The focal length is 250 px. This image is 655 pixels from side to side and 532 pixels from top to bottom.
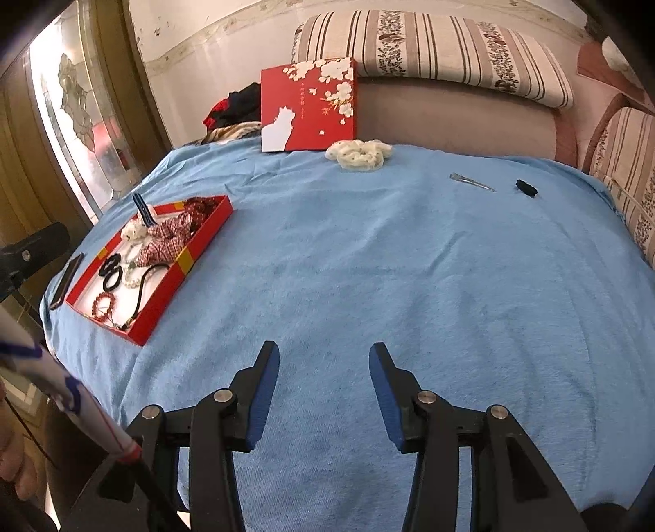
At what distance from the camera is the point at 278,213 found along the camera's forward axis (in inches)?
13.81

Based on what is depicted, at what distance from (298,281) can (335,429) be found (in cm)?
15.2

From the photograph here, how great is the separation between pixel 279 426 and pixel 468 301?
0.20m

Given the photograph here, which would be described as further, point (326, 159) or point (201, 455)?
point (326, 159)

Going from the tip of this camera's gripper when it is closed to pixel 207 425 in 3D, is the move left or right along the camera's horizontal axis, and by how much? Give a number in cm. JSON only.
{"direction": "left", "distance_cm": 3.6}

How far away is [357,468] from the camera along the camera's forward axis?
135 mm

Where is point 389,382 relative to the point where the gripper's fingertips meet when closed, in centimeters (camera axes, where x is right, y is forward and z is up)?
(2.3, -4.5, 0.0)

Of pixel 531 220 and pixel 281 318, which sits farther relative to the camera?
pixel 531 220

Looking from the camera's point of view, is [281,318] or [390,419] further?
[281,318]

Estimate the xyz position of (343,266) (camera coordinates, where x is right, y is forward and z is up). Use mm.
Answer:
(21, 267, 16)

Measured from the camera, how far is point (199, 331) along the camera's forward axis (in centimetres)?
23.0

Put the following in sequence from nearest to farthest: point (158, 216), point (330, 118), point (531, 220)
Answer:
1. point (531, 220)
2. point (158, 216)
3. point (330, 118)

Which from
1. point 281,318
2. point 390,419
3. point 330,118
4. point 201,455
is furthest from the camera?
point 330,118

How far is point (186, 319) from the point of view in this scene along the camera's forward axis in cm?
24.2

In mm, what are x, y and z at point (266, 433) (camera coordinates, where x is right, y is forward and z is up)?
(-43, 160, -113)

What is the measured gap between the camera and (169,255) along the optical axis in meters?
0.30

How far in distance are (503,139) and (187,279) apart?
0.71 metres

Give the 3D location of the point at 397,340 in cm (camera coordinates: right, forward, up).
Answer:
(6.1, 20.0, -4.9)

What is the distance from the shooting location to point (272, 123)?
0.51 m

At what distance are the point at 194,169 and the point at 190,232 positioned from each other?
413 mm

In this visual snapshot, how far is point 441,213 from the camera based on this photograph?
306mm

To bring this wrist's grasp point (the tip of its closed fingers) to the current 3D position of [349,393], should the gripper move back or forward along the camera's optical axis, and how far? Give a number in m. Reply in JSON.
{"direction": "forward", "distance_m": 0.046}

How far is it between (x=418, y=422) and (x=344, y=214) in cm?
29.8

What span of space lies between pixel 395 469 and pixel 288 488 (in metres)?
0.07

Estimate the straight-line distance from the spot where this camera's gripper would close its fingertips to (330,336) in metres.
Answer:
0.08

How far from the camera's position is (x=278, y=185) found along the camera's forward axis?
414mm

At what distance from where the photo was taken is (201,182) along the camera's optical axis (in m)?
0.50
